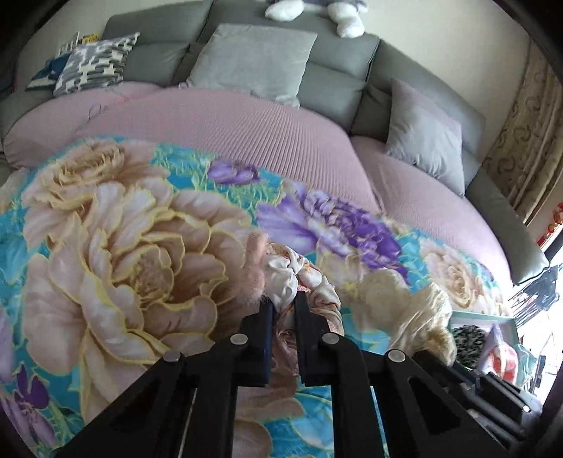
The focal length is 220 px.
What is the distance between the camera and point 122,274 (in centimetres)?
14.3

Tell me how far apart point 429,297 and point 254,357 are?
0.118m

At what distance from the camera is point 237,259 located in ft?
0.630

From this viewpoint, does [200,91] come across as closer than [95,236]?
No

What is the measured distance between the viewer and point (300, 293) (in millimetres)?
118

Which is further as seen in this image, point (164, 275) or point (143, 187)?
point (143, 187)

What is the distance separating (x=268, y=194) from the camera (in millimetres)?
263

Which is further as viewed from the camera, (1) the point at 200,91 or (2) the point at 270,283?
(1) the point at 200,91

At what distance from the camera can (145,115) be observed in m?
0.344

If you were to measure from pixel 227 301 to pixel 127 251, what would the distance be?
101 millimetres

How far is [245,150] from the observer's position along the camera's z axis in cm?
33.4

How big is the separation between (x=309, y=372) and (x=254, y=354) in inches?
0.86

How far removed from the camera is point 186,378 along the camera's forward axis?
6.1cm

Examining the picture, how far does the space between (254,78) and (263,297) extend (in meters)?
0.692

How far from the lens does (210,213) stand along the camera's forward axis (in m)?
0.216

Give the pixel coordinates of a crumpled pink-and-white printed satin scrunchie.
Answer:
(299,282)

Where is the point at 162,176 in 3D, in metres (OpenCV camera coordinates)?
(-0.145, -0.081, 0.227)

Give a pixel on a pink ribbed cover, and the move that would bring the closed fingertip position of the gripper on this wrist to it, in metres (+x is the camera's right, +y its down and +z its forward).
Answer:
(246, 123), offset (-0.071, -0.285, 0.271)

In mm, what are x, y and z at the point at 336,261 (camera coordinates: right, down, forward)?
(60, 20, 227)

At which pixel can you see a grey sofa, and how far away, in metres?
(337, 67), 0.648 metres
